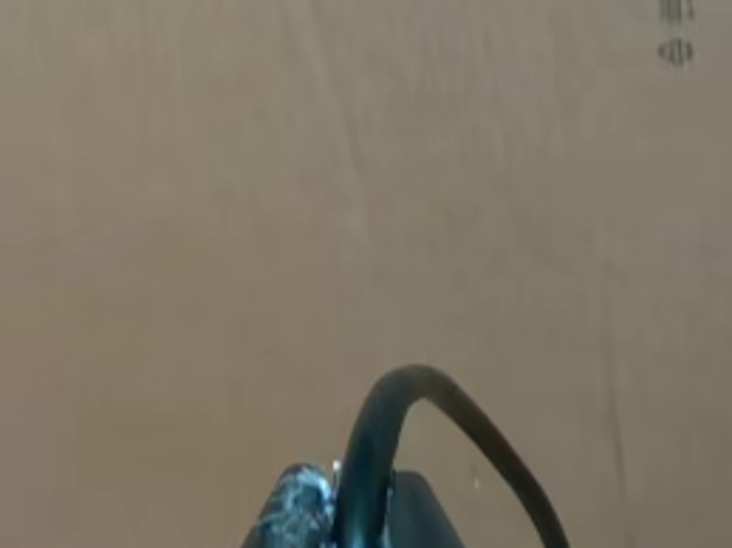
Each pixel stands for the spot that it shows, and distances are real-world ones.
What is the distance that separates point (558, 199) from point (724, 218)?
0.266 ft

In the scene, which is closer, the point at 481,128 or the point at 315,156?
the point at 481,128

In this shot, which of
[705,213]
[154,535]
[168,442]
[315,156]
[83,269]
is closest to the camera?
[705,213]

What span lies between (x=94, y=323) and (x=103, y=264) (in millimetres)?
64

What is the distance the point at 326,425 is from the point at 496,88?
29.8 cm

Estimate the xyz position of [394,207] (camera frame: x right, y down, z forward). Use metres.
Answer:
(0.016, -0.038, 0.517)

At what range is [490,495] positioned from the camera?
2.045ft

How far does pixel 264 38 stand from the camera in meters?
0.487

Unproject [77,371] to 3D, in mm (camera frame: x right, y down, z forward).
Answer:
(-231, 77, 749)

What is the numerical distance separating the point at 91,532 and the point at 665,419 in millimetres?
585

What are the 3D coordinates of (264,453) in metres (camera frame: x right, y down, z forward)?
(-0.076, 0.132, 0.703)

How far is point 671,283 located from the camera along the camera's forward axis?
469 mm

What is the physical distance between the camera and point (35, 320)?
0.736 meters

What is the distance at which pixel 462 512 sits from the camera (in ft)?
2.113

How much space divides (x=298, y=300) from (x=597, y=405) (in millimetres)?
194

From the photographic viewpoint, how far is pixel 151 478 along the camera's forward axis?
790mm

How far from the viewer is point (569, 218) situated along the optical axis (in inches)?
18.62

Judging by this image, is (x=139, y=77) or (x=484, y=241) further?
(x=139, y=77)

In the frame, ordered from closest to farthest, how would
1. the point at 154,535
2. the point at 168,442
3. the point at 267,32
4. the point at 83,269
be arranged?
the point at 267,32
the point at 83,269
the point at 168,442
the point at 154,535

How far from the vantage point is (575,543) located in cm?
61.5

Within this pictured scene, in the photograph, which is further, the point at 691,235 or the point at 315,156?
the point at 315,156

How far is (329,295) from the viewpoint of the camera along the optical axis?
0.580 meters

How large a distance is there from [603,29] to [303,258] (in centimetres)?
24.2
